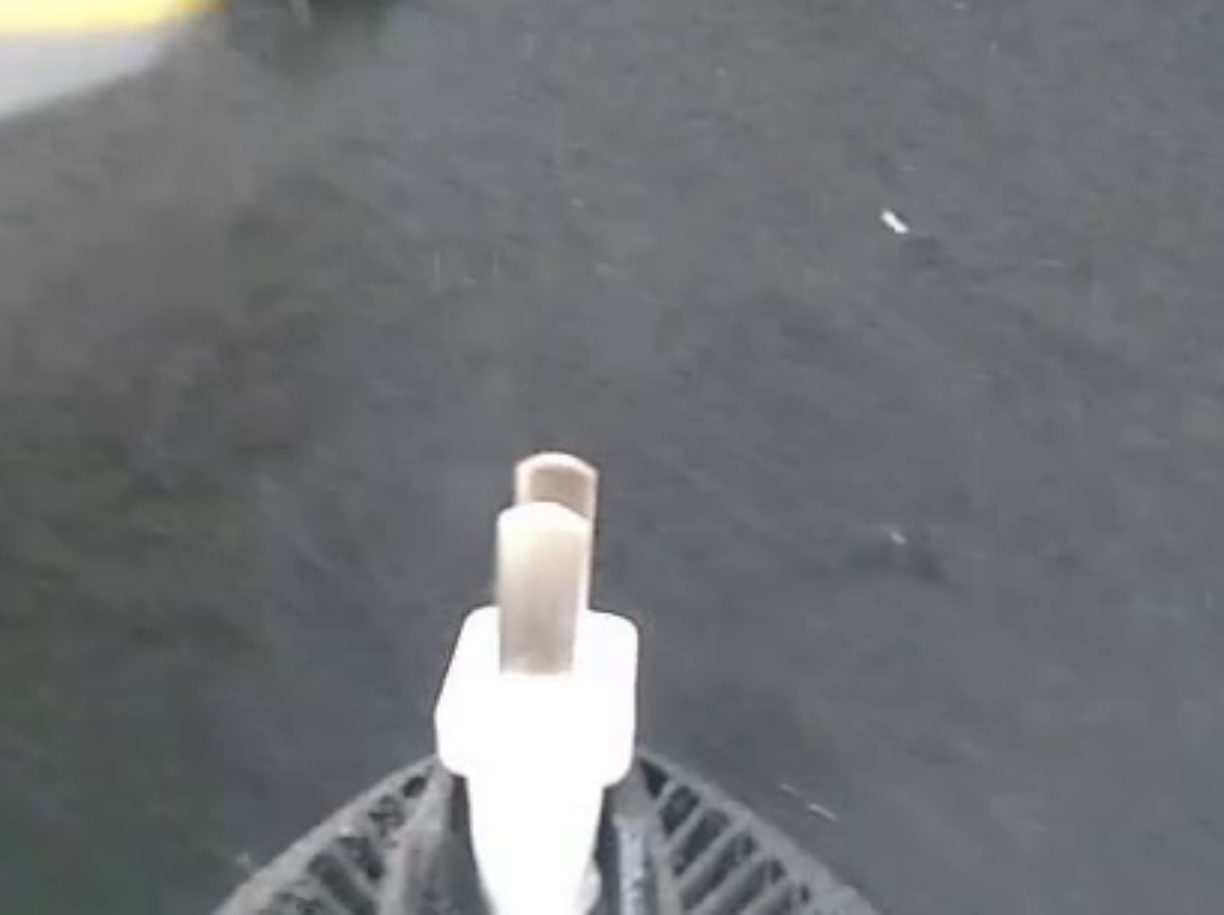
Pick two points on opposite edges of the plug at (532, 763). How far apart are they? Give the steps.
Real size ~ 1.5 cm
Opposite edges: (442, 759), (630, 769)
Size in pixels = sqrt((630 - 442)**2 + (769 - 759)**2) = 188 px
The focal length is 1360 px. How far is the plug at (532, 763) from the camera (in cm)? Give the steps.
Depth = focal length * real size / size in pixels = 1360 * 1.5 / 188 = 10.9 cm
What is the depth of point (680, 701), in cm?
16.8
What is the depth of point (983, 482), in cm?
18.4
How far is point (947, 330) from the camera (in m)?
0.186
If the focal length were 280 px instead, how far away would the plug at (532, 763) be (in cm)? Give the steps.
Depth = focal length * real size / size in pixels = 280 * 1.5 / 188 = 2.2 cm
